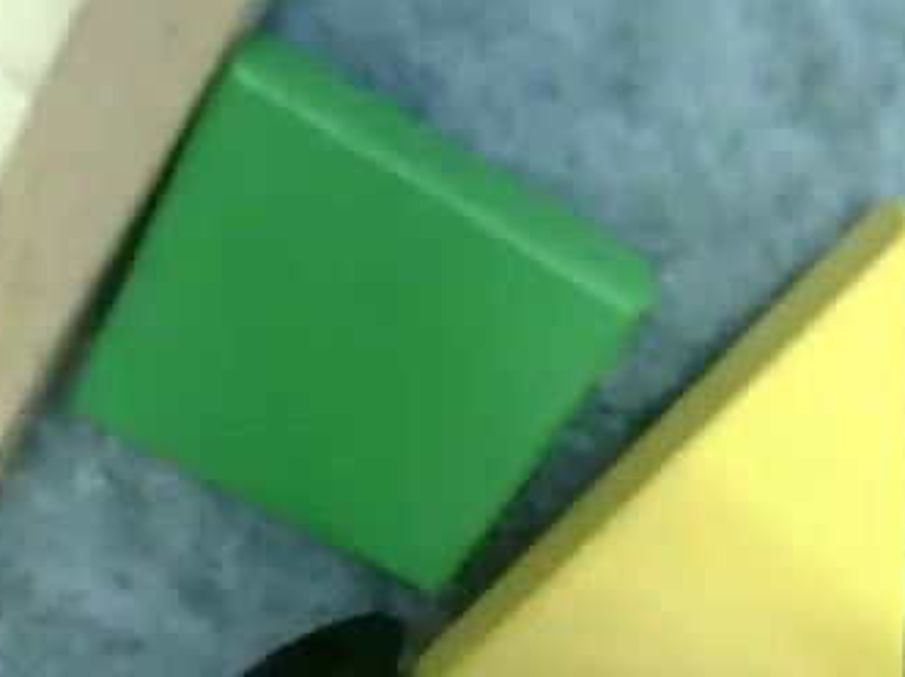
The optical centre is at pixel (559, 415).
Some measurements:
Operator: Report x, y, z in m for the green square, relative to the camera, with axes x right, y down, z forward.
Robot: [-0.016, -0.007, 0.093]
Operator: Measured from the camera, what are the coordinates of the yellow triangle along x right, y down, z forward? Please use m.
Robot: [0.012, 0.016, 0.099]
